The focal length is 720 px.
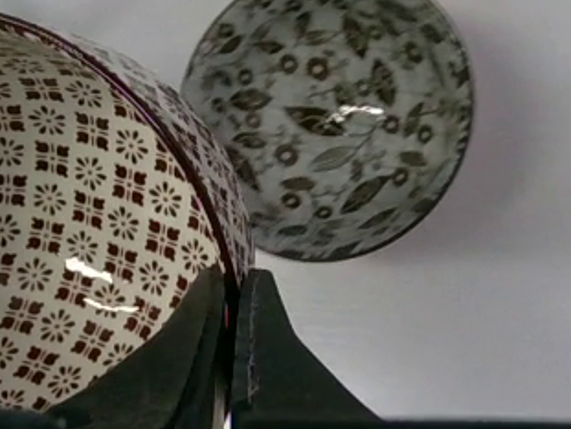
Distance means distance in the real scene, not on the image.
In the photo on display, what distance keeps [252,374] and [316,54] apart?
9.69 inches

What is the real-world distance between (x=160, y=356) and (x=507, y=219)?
0.24m

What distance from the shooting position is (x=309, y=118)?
32.6 centimetres

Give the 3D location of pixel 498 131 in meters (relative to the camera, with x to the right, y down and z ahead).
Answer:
(0.091, -0.036, 0.310)

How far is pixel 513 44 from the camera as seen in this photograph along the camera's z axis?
0.31 m

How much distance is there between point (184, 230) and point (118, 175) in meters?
0.02

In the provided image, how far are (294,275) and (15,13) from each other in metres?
0.22

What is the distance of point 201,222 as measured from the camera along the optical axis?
184 mm

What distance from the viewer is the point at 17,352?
0.19 metres

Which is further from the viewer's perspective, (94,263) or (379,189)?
(379,189)

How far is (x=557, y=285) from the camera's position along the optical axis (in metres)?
0.30

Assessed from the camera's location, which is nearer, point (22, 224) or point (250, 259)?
point (250, 259)

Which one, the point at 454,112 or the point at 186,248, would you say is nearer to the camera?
the point at 186,248

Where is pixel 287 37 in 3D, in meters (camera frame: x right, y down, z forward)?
(0.001, -0.077, 0.312)

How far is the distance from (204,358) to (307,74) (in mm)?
241

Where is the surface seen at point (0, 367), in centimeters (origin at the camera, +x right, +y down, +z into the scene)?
(-7.5, 4.0, 18.9)

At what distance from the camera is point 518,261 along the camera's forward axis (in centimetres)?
30.5

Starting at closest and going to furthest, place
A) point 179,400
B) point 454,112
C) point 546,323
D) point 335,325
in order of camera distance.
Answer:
point 179,400 → point 454,112 → point 546,323 → point 335,325

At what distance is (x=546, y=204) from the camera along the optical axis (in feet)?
0.99

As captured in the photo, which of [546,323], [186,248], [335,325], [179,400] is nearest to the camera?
[179,400]

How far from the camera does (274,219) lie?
0.30 m

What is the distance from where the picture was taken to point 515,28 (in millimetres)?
310

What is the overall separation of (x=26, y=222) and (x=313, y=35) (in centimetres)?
16.6
